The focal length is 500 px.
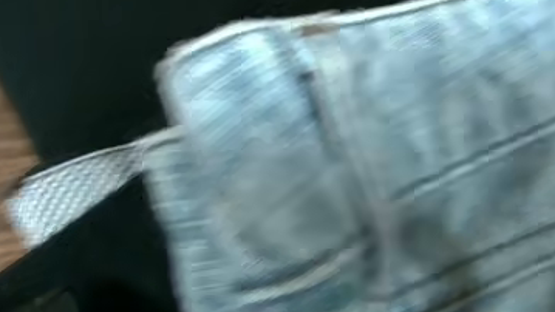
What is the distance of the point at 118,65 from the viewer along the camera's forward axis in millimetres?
155

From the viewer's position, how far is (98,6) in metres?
0.16

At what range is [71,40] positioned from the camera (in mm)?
154

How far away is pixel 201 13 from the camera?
0.16 meters

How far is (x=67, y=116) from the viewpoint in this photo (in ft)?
0.51
